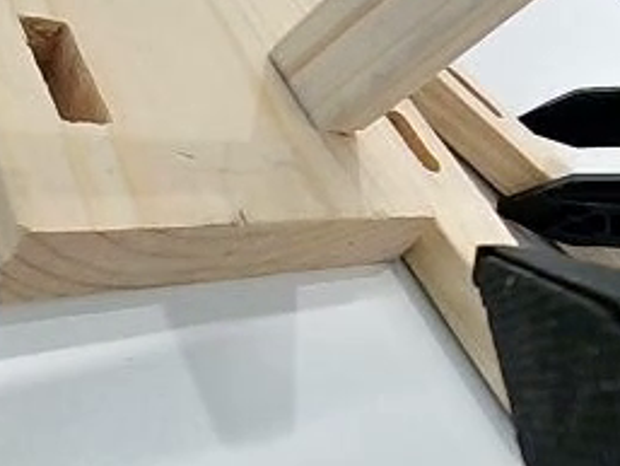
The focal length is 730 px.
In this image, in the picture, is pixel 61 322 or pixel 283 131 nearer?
pixel 61 322

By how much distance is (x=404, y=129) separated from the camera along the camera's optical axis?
0.868ft

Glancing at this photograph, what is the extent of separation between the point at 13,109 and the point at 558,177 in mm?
226

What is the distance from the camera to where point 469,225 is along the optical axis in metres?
0.25

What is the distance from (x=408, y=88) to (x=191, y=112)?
0.06m

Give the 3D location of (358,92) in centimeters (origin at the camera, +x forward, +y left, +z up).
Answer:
(21.3, -1.4, 4.1)

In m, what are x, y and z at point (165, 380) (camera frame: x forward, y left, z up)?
(0.162, 0.033, -0.033)

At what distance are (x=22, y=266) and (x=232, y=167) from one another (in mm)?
61

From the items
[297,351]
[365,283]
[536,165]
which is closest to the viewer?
[297,351]

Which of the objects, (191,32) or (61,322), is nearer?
(61,322)

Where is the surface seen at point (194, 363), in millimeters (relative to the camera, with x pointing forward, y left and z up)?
(169, 27, -31)

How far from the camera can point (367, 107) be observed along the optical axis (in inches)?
8.53

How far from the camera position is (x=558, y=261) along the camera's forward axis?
0.289 ft

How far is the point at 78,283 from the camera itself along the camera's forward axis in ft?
0.52

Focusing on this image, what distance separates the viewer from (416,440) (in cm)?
19.7

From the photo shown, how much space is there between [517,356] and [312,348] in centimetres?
10.9

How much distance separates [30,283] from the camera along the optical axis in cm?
14.8

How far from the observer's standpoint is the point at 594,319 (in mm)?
73

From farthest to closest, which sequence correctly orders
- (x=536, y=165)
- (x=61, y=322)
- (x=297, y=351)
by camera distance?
(x=536, y=165), (x=297, y=351), (x=61, y=322)

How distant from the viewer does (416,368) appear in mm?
217

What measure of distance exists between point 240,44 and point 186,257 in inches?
3.34

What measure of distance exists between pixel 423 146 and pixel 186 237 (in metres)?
0.12

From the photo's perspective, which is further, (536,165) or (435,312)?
(536,165)
